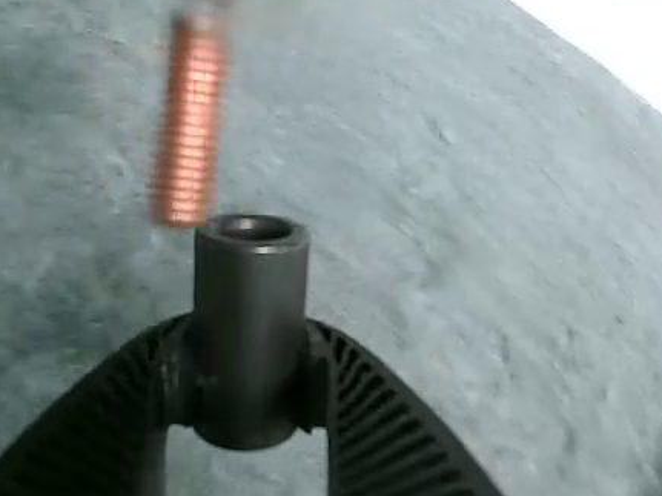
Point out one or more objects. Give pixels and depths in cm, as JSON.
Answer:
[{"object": "sleeve", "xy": [248, 295], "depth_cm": 11.2}]

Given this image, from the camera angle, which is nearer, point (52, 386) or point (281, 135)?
point (52, 386)

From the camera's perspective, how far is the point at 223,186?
25.0cm

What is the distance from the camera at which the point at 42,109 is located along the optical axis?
0.235 metres

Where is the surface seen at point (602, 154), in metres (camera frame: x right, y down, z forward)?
(0.144, -0.050, 0.378)

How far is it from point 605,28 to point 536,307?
0.755 feet

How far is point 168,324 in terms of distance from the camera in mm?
126

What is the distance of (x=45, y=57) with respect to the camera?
0.820 ft

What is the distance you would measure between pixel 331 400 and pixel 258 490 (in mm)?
95

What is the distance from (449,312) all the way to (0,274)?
0.154 meters

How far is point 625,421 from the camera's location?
0.882 feet

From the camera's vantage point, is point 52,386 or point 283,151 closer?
point 52,386

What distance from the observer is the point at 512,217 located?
312mm

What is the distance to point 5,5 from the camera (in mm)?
257

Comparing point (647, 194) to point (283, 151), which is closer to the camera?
point (283, 151)

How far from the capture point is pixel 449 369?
245mm

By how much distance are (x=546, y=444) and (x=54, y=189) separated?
0.184 m

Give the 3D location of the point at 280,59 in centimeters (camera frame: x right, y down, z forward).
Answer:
(-2.3, -8.6, 31.0)
